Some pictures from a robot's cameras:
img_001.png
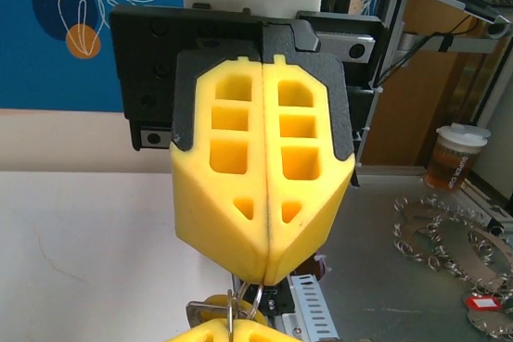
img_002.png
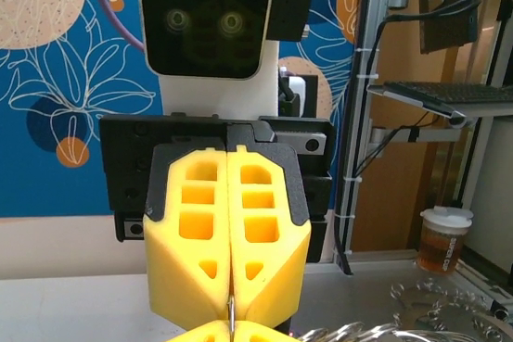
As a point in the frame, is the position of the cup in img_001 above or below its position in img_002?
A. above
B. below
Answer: A
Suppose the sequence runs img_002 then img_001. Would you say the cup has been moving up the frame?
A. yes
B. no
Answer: A
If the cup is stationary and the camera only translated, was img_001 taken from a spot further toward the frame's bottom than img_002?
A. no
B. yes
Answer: B
